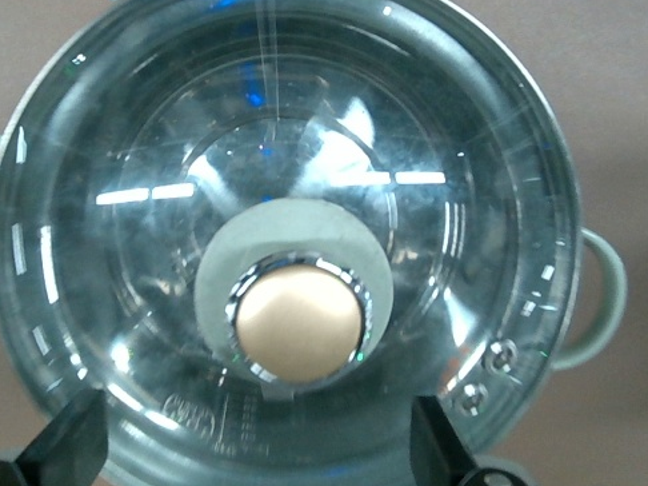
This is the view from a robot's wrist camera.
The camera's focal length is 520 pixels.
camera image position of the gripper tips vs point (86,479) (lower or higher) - Higher
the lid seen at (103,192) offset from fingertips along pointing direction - 6.8 cm
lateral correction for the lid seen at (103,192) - Left
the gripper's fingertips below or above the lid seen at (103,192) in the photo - Below
